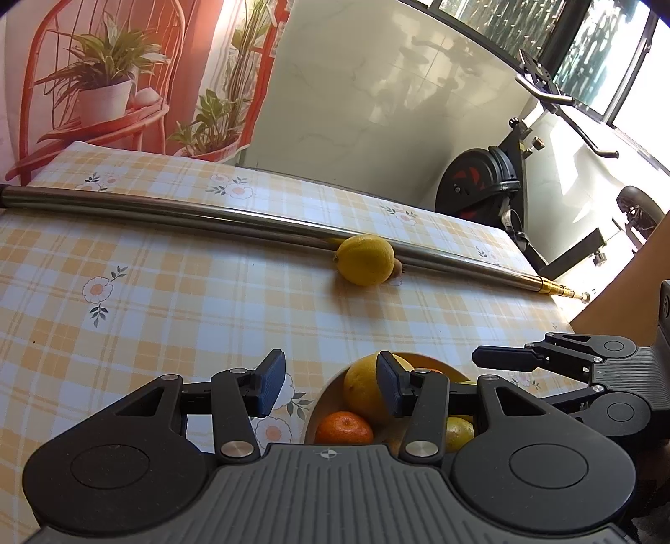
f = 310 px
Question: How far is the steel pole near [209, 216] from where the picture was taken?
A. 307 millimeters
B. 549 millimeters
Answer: A

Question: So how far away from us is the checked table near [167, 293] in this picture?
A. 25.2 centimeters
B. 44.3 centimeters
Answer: A

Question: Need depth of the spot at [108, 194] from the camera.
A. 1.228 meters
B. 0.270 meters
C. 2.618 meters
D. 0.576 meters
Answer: B

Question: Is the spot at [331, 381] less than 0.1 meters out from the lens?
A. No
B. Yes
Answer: A

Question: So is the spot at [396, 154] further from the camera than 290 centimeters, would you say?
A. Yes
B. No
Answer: B

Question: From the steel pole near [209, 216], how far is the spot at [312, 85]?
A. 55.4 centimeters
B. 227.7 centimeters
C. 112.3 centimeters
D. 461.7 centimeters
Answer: C

